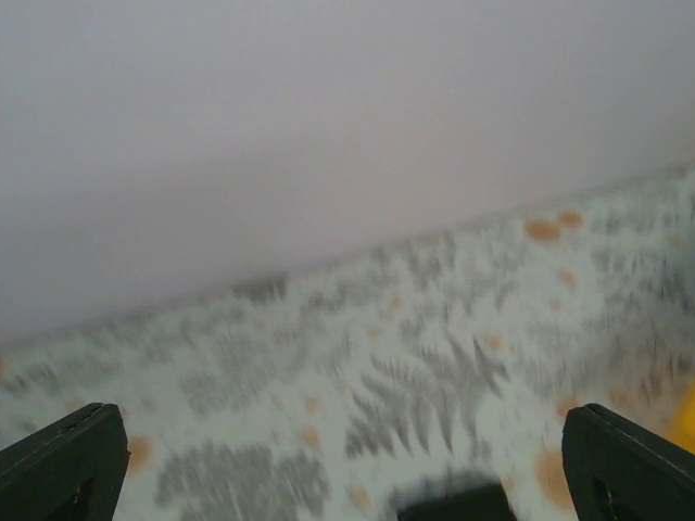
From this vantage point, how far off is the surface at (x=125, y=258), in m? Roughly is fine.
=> 0.41 metres
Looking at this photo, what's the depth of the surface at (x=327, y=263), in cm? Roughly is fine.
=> 50 centimetres
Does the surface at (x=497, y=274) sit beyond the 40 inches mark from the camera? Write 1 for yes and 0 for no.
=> 0
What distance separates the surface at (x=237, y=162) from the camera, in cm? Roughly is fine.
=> 38 centimetres
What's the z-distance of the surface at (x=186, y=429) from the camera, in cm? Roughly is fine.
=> 38 centimetres
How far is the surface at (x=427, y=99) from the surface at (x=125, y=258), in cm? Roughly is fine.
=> 29 centimetres
